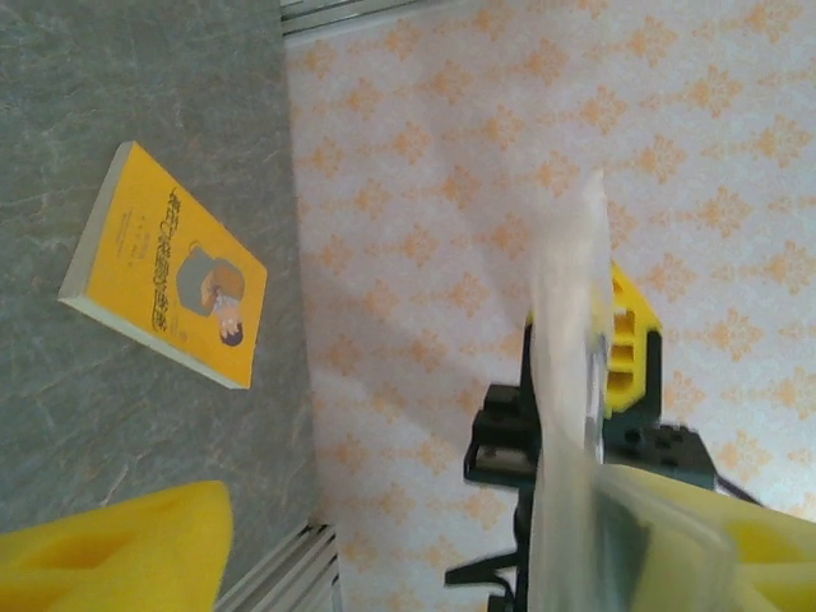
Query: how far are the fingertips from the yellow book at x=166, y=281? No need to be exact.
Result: 15 inches
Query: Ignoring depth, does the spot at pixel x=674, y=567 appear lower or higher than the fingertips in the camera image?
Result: lower
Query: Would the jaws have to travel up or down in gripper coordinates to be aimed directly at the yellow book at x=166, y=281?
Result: down
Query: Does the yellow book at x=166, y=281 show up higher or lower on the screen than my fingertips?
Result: higher
